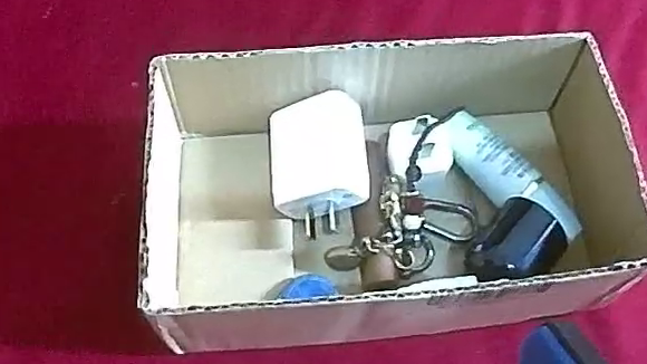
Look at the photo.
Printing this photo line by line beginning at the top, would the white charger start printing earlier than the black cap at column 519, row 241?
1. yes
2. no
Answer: 1.
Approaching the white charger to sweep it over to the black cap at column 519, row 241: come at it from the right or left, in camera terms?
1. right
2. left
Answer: 2.
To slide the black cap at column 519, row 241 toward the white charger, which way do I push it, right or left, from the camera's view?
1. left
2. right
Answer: 1.
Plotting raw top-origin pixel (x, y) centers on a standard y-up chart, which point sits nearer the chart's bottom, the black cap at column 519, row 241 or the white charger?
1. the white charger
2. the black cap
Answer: 1.
